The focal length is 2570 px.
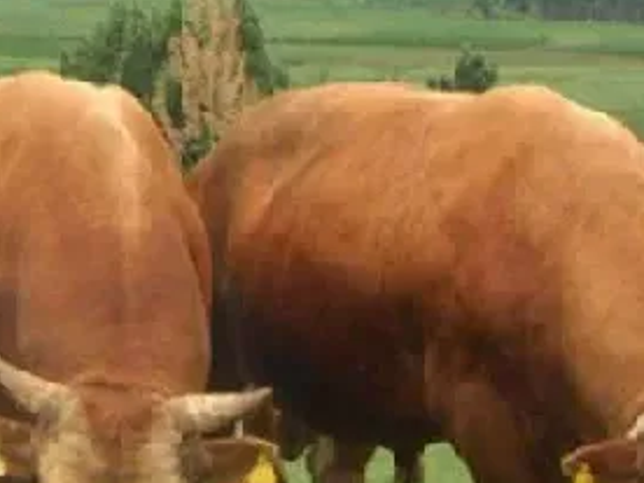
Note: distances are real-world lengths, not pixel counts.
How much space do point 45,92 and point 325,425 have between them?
2429 mm

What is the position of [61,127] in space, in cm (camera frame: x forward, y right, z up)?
(1195, -121, 53)

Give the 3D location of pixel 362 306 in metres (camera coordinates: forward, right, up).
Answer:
(12.66, 0.20, -0.32)

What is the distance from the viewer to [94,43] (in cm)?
7378

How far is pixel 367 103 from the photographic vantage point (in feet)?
44.7

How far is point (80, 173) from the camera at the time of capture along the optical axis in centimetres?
1159

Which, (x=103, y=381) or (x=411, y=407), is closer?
(x=103, y=381)

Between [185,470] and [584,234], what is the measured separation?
2202 millimetres

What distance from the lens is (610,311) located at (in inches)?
441

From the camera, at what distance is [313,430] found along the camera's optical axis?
13.7 metres

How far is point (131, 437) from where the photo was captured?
34.0 feet

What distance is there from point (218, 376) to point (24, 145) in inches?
95.3

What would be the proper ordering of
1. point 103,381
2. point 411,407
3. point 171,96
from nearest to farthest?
point 103,381
point 411,407
point 171,96

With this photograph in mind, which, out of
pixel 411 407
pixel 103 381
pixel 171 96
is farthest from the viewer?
pixel 171 96

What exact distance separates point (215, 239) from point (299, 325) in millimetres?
1083

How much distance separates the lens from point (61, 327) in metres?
11.0

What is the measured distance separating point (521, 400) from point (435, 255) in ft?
2.75

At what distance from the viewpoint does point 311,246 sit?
13.1 metres

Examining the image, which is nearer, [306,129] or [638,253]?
[638,253]

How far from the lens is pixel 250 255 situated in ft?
44.5

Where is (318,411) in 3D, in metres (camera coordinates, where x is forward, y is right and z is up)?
(13.40, -0.02, -0.89)

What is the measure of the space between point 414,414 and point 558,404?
1274 mm
